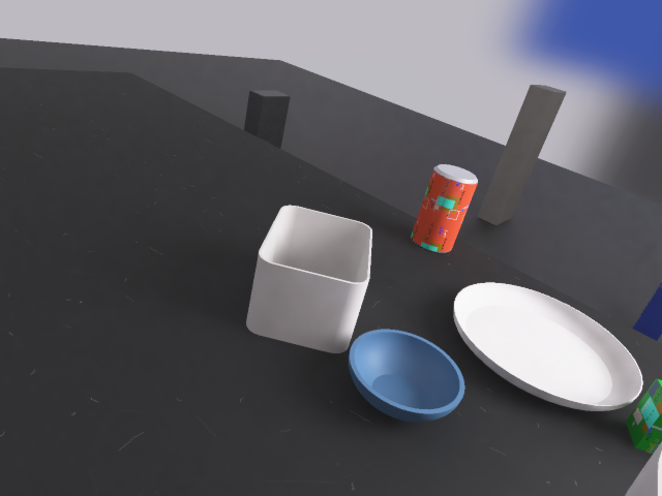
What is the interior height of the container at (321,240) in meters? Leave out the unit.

0.081

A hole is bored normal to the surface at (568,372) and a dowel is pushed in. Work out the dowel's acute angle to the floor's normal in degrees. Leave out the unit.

0

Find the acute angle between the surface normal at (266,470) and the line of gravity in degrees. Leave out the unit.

0

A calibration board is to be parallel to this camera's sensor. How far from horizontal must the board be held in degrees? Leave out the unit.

63

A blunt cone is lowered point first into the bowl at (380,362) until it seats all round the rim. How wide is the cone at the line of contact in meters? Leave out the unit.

0.097

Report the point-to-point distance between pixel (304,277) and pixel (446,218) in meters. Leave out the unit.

0.333

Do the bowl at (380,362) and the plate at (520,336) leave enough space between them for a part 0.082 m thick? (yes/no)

No

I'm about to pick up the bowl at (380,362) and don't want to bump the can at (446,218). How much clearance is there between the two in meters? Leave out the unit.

0.273

